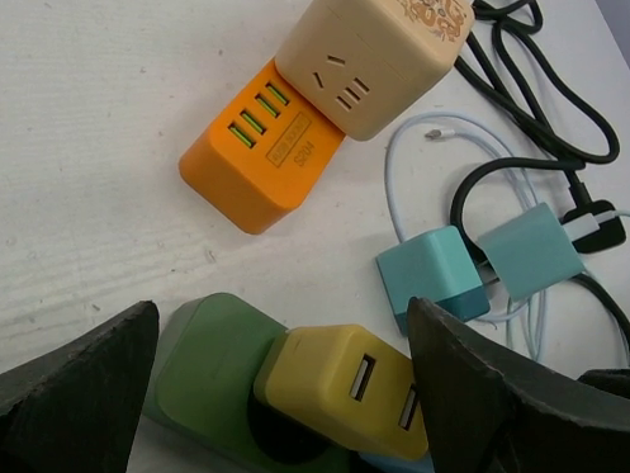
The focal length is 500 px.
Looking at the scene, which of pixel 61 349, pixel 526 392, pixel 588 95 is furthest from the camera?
pixel 588 95

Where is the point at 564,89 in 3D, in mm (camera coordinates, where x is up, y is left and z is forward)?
(124, -210, 413)

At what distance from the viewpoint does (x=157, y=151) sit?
8.17 inches

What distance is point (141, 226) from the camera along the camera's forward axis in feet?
0.635

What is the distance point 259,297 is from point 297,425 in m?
0.062

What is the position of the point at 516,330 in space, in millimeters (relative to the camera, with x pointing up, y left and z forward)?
(-57, -123, 303)

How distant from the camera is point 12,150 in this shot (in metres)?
0.175

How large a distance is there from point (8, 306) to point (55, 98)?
83 mm

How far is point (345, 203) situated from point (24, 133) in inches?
5.81

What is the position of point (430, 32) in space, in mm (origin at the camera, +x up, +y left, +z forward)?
(76, -43, 183)

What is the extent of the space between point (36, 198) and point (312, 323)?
12.3 cm

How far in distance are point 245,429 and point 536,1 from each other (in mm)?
514

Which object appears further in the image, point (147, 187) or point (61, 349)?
point (147, 187)

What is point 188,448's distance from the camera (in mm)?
178

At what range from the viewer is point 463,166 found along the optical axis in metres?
0.328

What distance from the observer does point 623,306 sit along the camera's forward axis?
391 mm

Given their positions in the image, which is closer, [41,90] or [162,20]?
[41,90]

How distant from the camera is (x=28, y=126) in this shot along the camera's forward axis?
181 millimetres

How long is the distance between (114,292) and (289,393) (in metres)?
0.079

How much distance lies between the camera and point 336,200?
0.838ft

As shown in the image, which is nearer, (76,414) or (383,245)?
(76,414)

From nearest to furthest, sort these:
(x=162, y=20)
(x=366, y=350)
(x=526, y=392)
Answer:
(x=526, y=392)
(x=366, y=350)
(x=162, y=20)

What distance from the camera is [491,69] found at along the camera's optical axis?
0.363 metres
